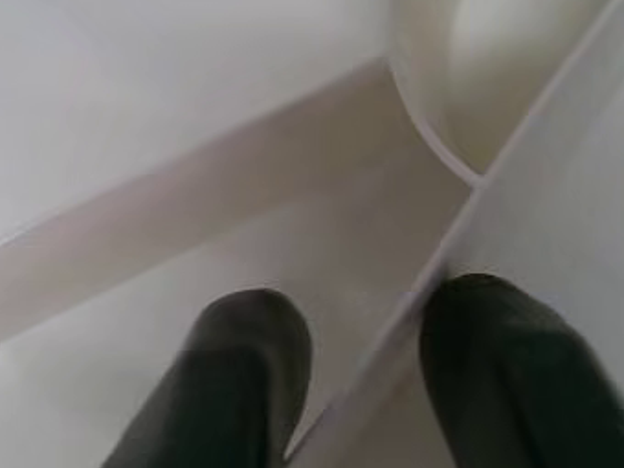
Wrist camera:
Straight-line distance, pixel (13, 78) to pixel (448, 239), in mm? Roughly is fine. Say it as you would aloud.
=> ninety-seven millimetres
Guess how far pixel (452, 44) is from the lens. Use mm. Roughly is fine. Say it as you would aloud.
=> one hundred nineteen millimetres
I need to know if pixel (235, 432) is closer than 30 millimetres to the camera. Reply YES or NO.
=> NO
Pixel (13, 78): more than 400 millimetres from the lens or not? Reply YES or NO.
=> NO
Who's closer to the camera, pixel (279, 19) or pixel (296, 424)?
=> pixel (296, 424)
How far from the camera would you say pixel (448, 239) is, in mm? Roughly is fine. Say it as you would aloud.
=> one hundred one millimetres
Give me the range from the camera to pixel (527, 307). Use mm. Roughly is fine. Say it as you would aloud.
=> eighty-three millimetres
